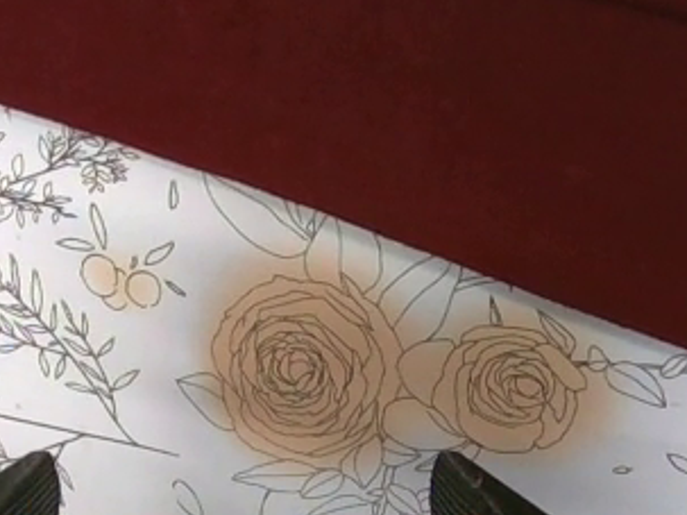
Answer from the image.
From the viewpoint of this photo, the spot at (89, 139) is 182 millimeters away.
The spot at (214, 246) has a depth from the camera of 180 millimeters.
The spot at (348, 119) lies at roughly 164 millimeters from the camera.
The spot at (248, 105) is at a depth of 167 millimeters.
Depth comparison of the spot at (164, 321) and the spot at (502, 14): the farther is the spot at (164, 321).
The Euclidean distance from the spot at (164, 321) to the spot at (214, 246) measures 21 millimeters.
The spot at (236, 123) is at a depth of 168 millimeters.
